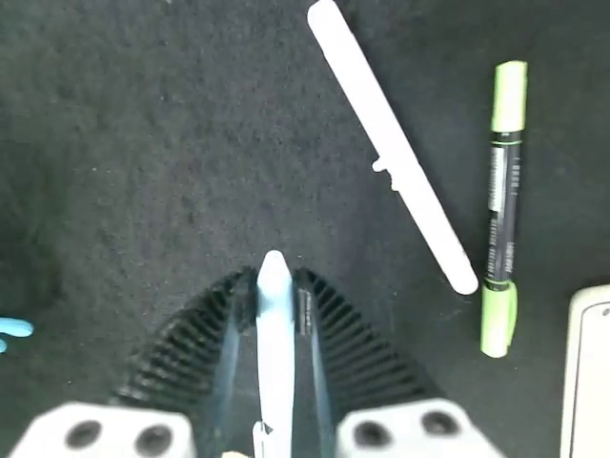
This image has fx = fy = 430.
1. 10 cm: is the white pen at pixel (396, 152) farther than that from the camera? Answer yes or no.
yes
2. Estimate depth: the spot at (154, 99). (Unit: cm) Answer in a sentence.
The spot at (154, 99) sits 18.4 cm from the camera.
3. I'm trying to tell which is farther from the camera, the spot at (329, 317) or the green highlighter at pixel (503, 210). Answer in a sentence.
Looking at the spot at (329, 317) and the green highlighter at pixel (503, 210), the one further back is the green highlighter at pixel (503, 210).
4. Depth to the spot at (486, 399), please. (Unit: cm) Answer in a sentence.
From the lens, the spot at (486, 399) is about 24.4 cm away.
